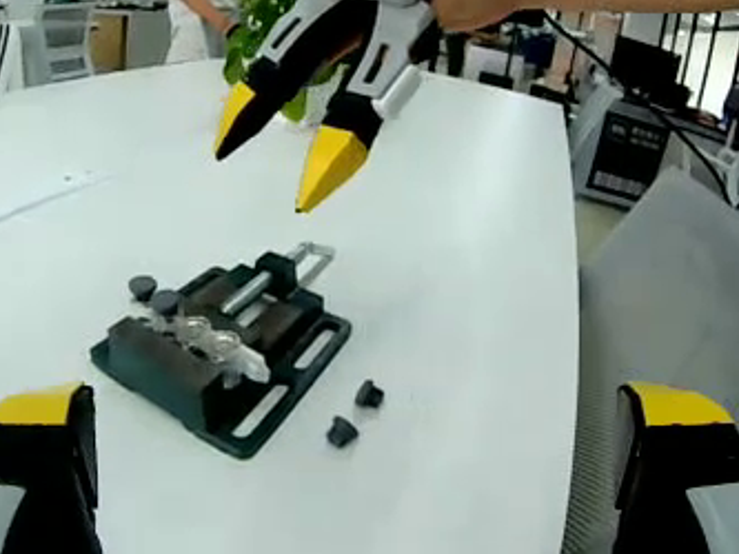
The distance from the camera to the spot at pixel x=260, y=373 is 27.1 centimetres.
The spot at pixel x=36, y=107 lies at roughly 73.0 centimetres from the camera.
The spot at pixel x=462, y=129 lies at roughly 102.5 centimetres from the camera.
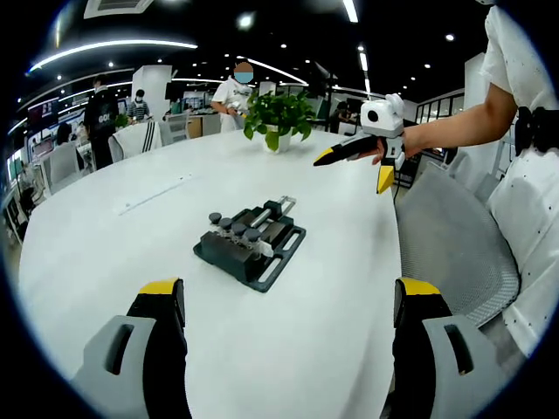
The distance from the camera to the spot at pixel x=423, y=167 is 233.0 centimetres.
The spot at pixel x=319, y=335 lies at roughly 16.7 centimetres from the camera.
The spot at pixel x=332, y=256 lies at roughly 28.7 centimetres from the camera.
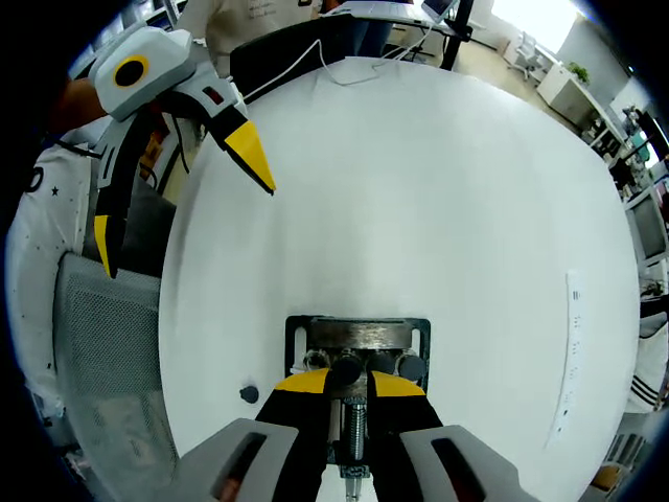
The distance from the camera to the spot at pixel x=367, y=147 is 24.7 centimetres.
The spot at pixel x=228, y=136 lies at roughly 10.5 centimetres from the camera.
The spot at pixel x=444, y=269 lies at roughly 21.4 centimetres from the camera.
